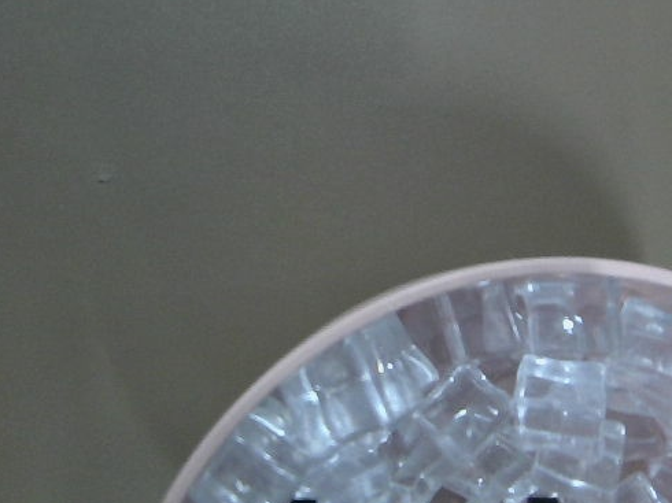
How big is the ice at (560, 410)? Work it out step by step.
Physical size: about 2.4 cm
Edges: (560, 361), (560, 439)
Apparent size = 439 - 361 = 78 px
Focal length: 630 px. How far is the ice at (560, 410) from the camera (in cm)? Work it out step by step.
Depth = focal length * physical size / apparent size = 630 * 2.4 / 78 = 19.4 cm
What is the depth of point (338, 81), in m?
0.234
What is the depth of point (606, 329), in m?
0.196
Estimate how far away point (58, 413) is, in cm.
22.7
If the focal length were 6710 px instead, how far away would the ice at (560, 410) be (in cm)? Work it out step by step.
Depth = focal length * physical size / apparent size = 6710 * 2.4 / 78 = 206.5 cm
